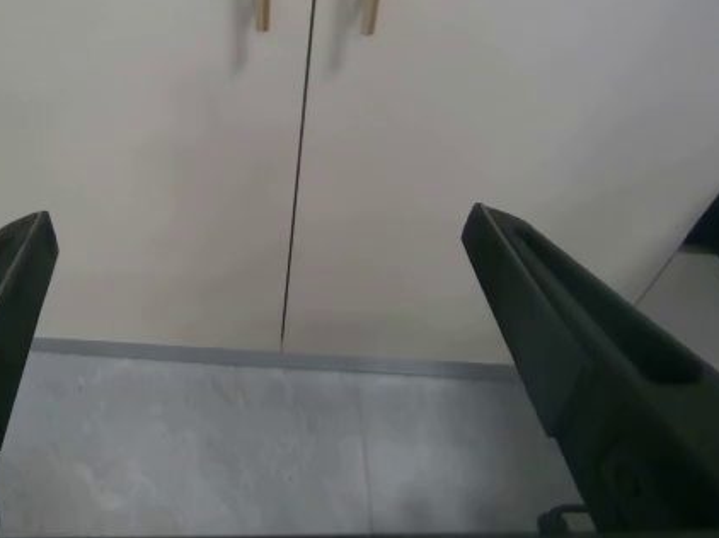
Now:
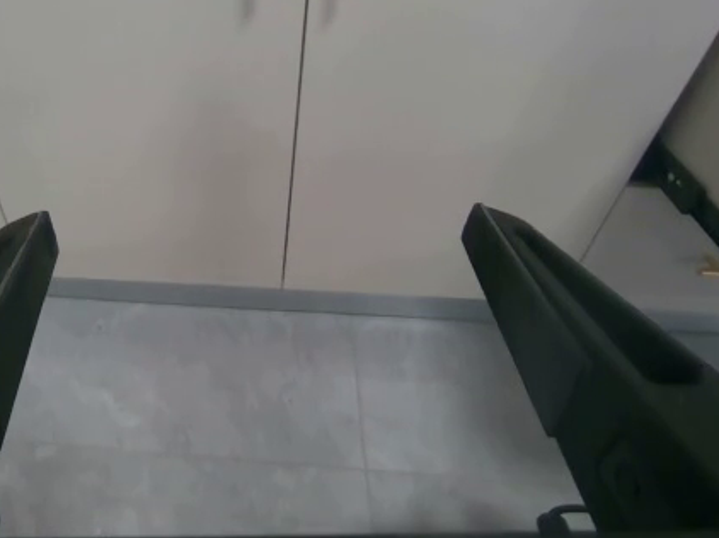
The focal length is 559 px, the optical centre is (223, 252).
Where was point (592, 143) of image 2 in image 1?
[640, 205]
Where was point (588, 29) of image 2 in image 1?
[646, 81]
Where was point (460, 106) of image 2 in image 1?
[489, 165]
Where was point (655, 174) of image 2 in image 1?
[711, 240]
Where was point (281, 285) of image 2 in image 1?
[281, 347]
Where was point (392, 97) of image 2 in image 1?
[410, 155]
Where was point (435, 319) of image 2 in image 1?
[451, 377]
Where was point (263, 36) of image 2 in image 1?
[258, 87]
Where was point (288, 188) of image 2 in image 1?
[288, 249]
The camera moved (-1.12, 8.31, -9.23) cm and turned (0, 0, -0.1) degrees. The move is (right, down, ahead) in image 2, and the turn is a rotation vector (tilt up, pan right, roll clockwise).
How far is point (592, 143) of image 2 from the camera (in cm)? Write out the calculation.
In image 1: (640, 205)
Lens distortion: small
Corrected for the turn = (640, 205) rotated by (0, 0, 0.1) degrees = (640, 206)
Disparity in y = 206 - 143 = 63 px
Pixels from centre = 206 - 252 = -46 px
Depth = (focal length × move down - pixels from centre × move ahead) / disparity = (559 × 8.31 - (-46) × (-9.23)) / 63 = (4645.29 - 424.58) / 63 = 4220.71 / 63 = 67.0 cm
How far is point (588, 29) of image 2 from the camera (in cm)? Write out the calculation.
In image 1: (646, 81)
Lens distortion: small
Corrected for the turn = (646, 81) rotated by (0, 0, 0.1) degrees = (646, 82)
Disparity in x = 646 - 588 = 58 px
Pixels from centre = 646 - 223 = 423 px
Depth = (focal length × move right - pixels from centre × move ahead) / disparity = (559 × (-1.12) - 423 × (-9.23)) / 58 = (-626.08 - (-3904.29)) / 58 = 3278.21 / 58 = 56.5 cm
